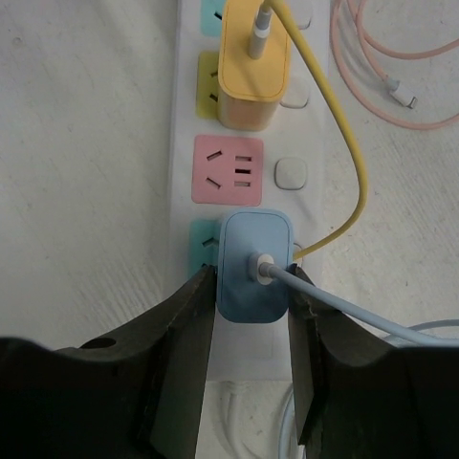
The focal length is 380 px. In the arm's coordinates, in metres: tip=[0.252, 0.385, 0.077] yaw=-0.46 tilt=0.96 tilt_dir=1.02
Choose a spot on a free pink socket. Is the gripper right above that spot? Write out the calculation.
Free pink socket: pixel (228, 163)
Spot straight below the gripper: (252, 276)
Offset right in the image ~ -0.011 m
Offset up in the image ~ 0.053 m
Image right, in the arm's axes = (cos(yaw), sin(yaw)) = (cos(-0.46), sin(-0.46)) = (0.896, -0.444)
Image up, in the arm's axes = (-sin(yaw), cos(yaw)) = (0.444, 0.896)
Move = offset right * image right + offset up * image up = -0.011 * (0.896, -0.444) + 0.053 * (0.444, 0.896) = (0.014, 0.052) m
Target = tip + move = (0.252, 0.385) + (0.014, 0.052) = (0.266, 0.437) m
Distance to move = sqrt(0.014**2 + 0.052**2) = 0.054 m
Lined up (within 0.02 m)? 0.054 >= 0.02, so no
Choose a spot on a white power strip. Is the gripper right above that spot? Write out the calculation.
White power strip: pixel (250, 351)
Spot straight below the gripper: (252, 276)
Offset right in the image ~ 0.002 m
Offset up in the image ~ -0.037 m
Image right, in the arm's axes = (cos(yaw), sin(yaw)) = (cos(-0.46), sin(-0.46)) = (0.896, -0.444)
Image up, in the arm's axes = (-sin(yaw), cos(yaw)) = (0.444, 0.896)
Move = offset right * image right + offset up * image up = 0.002 * (0.896, -0.444) + (-0.037) * (0.444, 0.896) = (-0.015, -0.034) m
Target = tip + move = (0.252, 0.385) + (-0.015, -0.034) = (0.237, 0.351) m
Distance to move = sqrt((-0.015)**2 + (-0.034)**2) = 0.037 m
Lined up (within 0.02 m)? 0.037 >= 0.02, so no
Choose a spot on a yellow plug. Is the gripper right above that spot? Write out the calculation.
Yellow plug: pixel (251, 83)
Spot straight below the gripper: (252, 276)
Offset right in the image ~ -0.002 m
Offset up in the image ~ 0.072 m
Image right, in the arm's axes = (cos(yaw), sin(yaw)) = (cos(-0.46), sin(-0.46)) = (0.896, -0.444)
Image up, in the arm's axes = (-sin(yaw), cos(yaw)) = (0.444, 0.896)
Move = offset right * image right + offset up * image up = -0.002 * (0.896, -0.444) + 0.072 * (0.444, 0.896) = (0.030, 0.065) m
Target = tip + move = (0.252, 0.385) + (0.030, 0.065) = (0.282, 0.450) m
Distance to move = sqrt(0.030**2 + 0.065**2) = 0.072 m
Lined up (within 0.02 m)? 0.072 >= 0.02, so no
